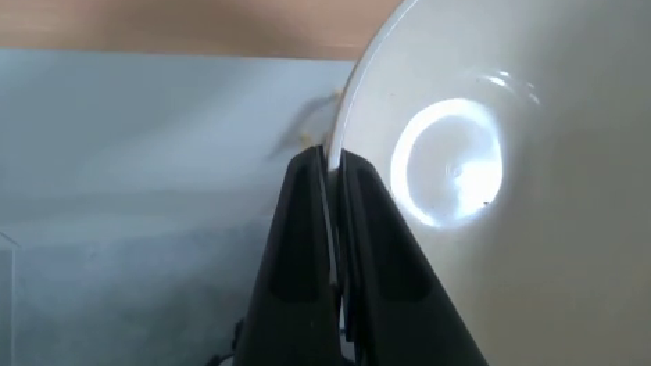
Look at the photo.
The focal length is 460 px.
From the camera's point of view, is the bowl at <536, 169> or the point at <158, 204> farther away?
The point at <158, 204> sits farther back.
From the camera's point of view, is the point at <164, 291> or the point at <490, 322> farther away?
The point at <164, 291> sits farther back.
From the camera's point of view, is the point at <608, 155> or the point at <290, 142> farther away?
The point at <290, 142> sits farther back.
Let me know the depth of the point at <492, 24>. Answer in inches.
That's 6.0 inches.
